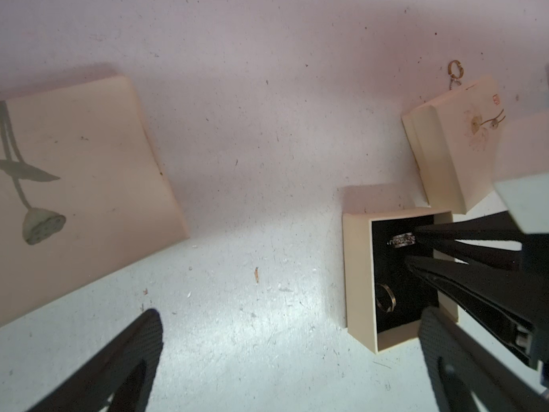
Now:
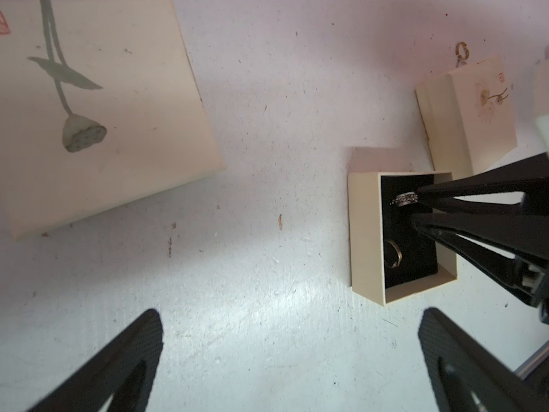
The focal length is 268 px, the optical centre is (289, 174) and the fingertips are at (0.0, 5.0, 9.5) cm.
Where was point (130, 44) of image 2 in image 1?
[86, 131]
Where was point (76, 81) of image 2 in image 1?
[33, 176]
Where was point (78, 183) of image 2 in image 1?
[41, 271]
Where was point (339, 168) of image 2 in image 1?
[319, 212]
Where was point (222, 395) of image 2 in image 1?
out of view
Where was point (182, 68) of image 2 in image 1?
[140, 146]
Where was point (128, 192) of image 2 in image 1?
[92, 273]
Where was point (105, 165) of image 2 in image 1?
[66, 251]
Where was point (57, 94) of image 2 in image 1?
[15, 191]
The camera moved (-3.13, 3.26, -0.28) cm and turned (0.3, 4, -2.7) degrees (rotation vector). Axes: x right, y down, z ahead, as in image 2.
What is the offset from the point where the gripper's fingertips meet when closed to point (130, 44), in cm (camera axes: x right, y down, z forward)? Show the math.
Same point in image 1: (86, 131)
Lens distortion: small
Corrected for the turn = (86, 131) rotated by (-0.3, -4, 2.7) degrees = (57, 119)
Shift in y = 119 − 44 = 75 px
Pixels from centre = 119 − 174 = -55 px
Depth = (focal length × move down − pixels from centre × move ahead) ÷ shift = (268 × 3.26 − (-55) × (-0.28)) ÷ 75 = (873.68 − 15.4) ÷ 75 = 858.28 ÷ 75 = 11.4 cm
Right of the camera ≈ -6.8 cm
Down from the camera ≈ -5.2 cm
From the fingertips = (right, down, depth) − fingertips = (-6.8, -5.2, 11.4) − (0.0, 5.0, 9.5) = (-6.8, -10.2, 1.9) cm
Between the fingers? no
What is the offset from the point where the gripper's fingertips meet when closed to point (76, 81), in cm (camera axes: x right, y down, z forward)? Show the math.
Same point in image 1: (33, 176)
Lens distortion: small
Corrected for the turn = (33, 176) rotated by (-0.3, -4, 2.7) degrees = (-5, 164)
Shift in y = 164 − 81 = 83 px
Pixels from centre = 164 − 174 = -10 px
Depth = (focal length × move down − pixels from centre × move ahead) ÷ shift = (268 × 3.26 − (-10) × (-0.28)) ÷ 83 = (873.68 − 2.8) ÷ 83 = 870.88 ÷ 83 = 10.5 cm
Right of the camera ≈ -8.4 cm
Down from the camera ≈ -3.4 cm
From the fingertips = (right, down, depth) − fingertips = (-8.4, -3.4, 10.5) − (0.0, 5.0, 9.5) = (-8.4, -8.4, 1.0) cm
Between the fingers? no
